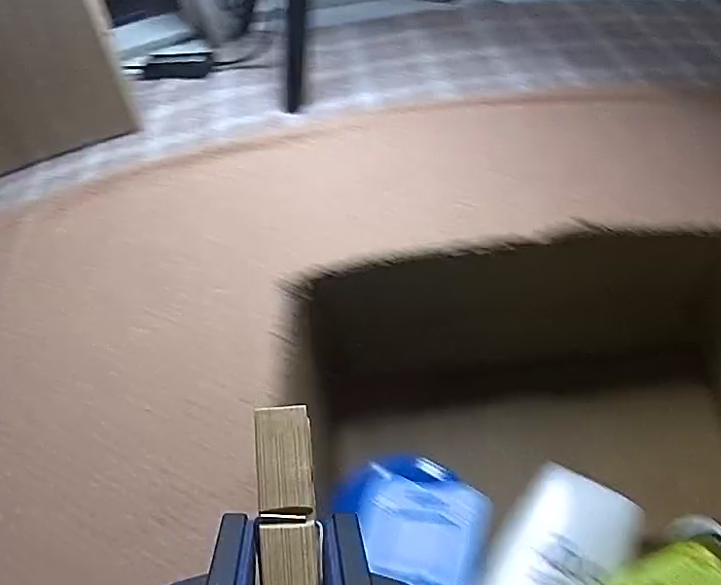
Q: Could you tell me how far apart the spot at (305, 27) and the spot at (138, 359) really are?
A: 9.0 in.
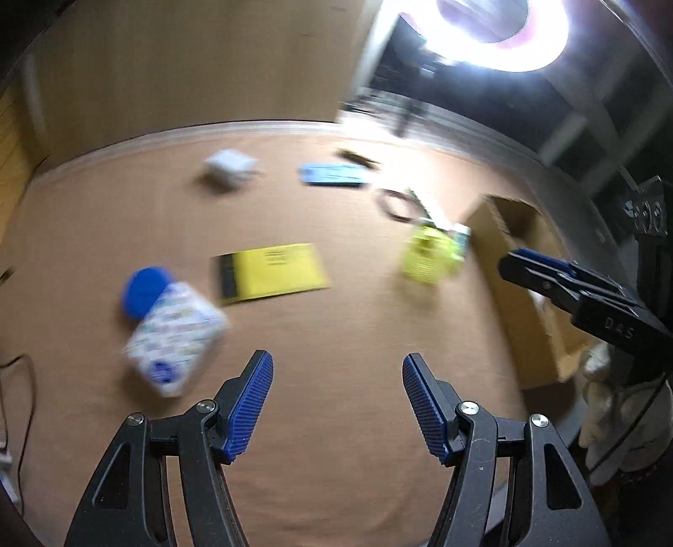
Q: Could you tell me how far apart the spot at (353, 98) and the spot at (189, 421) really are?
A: 22.8 in.
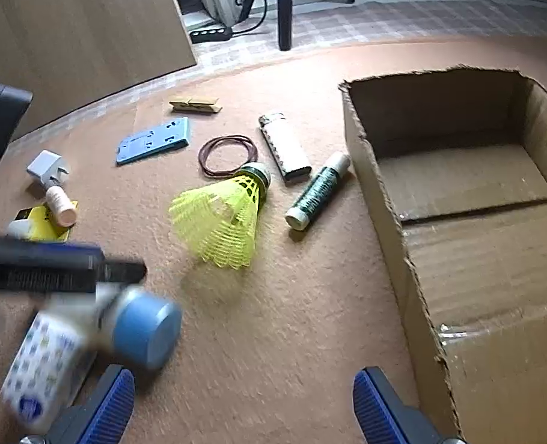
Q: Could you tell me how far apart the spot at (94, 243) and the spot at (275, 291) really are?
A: 6.4 in.
